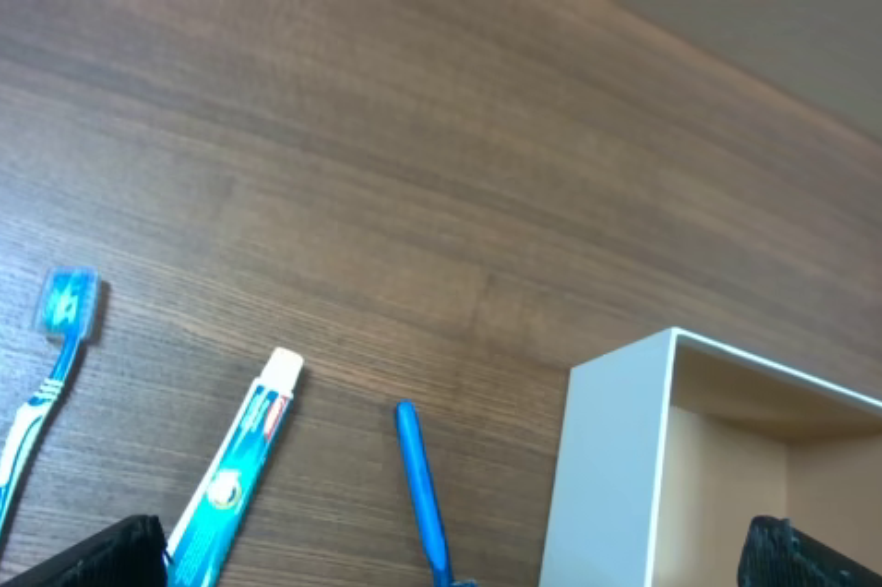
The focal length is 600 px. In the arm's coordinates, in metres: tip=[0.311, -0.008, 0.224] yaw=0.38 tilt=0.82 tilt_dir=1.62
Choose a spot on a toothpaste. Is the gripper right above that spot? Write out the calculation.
Toothpaste: at (200, 541)
Going straight down, the gripper lands at: (304, 529)
Offset right in the image ≈ -0.049 m
Offset up in the image ≈ -0.006 m
Image right, in the arm's axes = (cos(yaw), sin(yaw)) = (cos(0.38), sin(0.38)) = (0.929, 0.371)
Image up, in the arm's axes = (-sin(yaw), cos(yaw)) = (-0.371, 0.929)
Move = offset right * image right + offset up * image up = -0.049 * (0.929, 0.371) + (-0.006) * (-0.371, 0.929) = (-0.043, -0.024) m
New position = tip + move = (0.311, -0.008) + (-0.043, -0.024) = (0.268, -0.032) m
Length of the move = sqrt((-0.043)^2 + (-0.024)^2) = 0.049 m
Lined up (within 0.02 m)? 0.049 >= 0.02, so no
